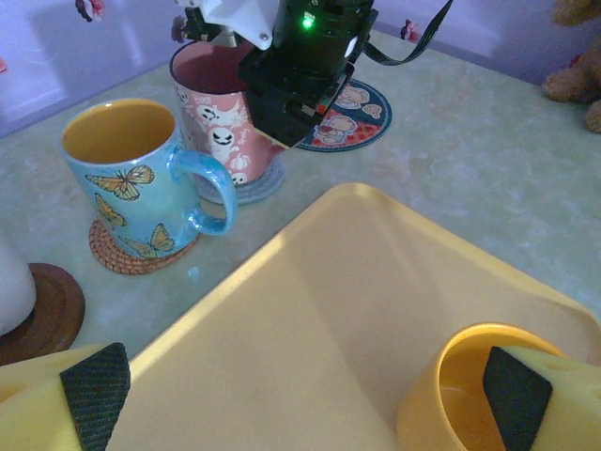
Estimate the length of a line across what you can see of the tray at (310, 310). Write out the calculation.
Physical size ≈ 33.4 cm
Edges: (183, 317), (592, 317)
Size in pixels = 592 - 183 = 409 px
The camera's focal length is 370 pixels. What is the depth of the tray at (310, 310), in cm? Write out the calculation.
Distance = focal length × physical size / size in pixels = 370 × 33.4 / 409 = 30.2 cm
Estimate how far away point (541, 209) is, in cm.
39.3
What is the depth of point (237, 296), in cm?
31.7
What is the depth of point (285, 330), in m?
0.299
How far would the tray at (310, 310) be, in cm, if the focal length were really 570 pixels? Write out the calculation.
Distance = focal length × physical size / size in pixels = 570 × 33.4 / 409 = 46.5 cm
